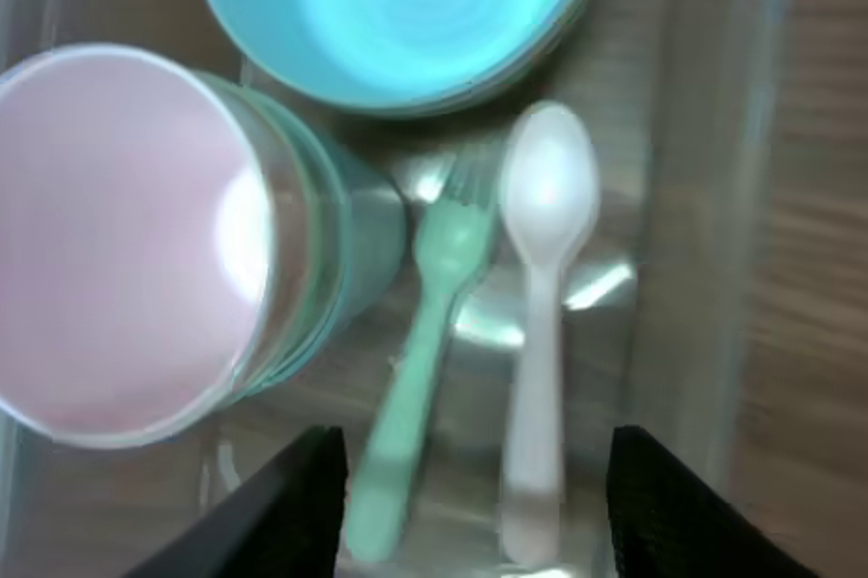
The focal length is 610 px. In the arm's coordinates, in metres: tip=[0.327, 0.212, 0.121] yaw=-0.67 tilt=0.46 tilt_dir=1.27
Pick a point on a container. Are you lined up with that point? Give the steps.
Container: at (45, 509)
Where the gripper would land: (530, 333)
Offset right in the picture ~ -0.214 m
Offset up in the picture ~ -0.086 m
Picture right, in the arm's axes = (cos(yaw), sin(yaw)) = (cos(-0.67), sin(-0.67)) = (0.784, -0.621)
Picture up, in the arm's axes = (-sin(yaw), cos(yaw)) = (0.621, 0.784)
Move = offset right * picture right + offset up * picture up = -0.214 * (0.784, -0.621) + (-0.086) * (0.621, 0.784) = (-0.221, 0.065) m
Goal = tip + move = (0.327, 0.212) + (-0.221, 0.065) = (0.106, 0.277) m
Length of the move = sqrt((-0.221)**2 + 0.065**2) = 0.230 m
Lined up (within 0.02 m)? 0.230 >= 0.02, so no
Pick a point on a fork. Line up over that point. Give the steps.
Fork: at (457, 231)
Where the gripper would land: (530, 333)
Offset right in the picture ~ -0.027 m
Offset up in the picture ~ 0.037 m
Picture right, in the arm's axes = (cos(yaw), sin(yaw)) = (cos(-0.67), sin(-0.67)) = (0.784, -0.621)
Picture up, in the arm's axes = (-sin(yaw), cos(yaw)) = (0.621, 0.784)
Move = offset right * picture right + offset up * picture up = -0.027 * (0.784, -0.621) + 0.037 * (0.621, 0.784) = (0.002, 0.046) m
Goal = tip + move = (0.327, 0.212) + (0.002, 0.046) = (0.329, 0.258) m
Length of the move = sqrt(0.002**2 + 0.046**2) = 0.046 m
Lined up before moving (within 0.02 m)? 0.046 >= 0.02, so no
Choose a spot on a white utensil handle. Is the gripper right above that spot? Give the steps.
White utensil handle: at (532, 492)
Where the gripper would land: (530, 333)
Offset right in the picture ~ 0.001 m
Offset up in the picture ~ -0.058 m
Picture right, in the arm's axes = (cos(yaw), sin(yaw)) = (cos(-0.67), sin(-0.67)) = (0.784, -0.621)
Picture up, in the arm's axes = (-sin(yaw), cos(yaw)) = (0.621, 0.784)
Move = offset right * picture right + offset up * picture up = 0.001 * (0.784, -0.621) + (-0.058) * (0.621, 0.784) = (-0.035, -0.046) m
Goal = tip + move = (0.327, 0.212) + (-0.035, -0.046) = (0.292, 0.166) m
Length of the move = sqrt((-0.035)**2 + (-0.046)**2) = 0.058 m
Lined up (within 0.02 m)? 0.058 >= 0.02, so no
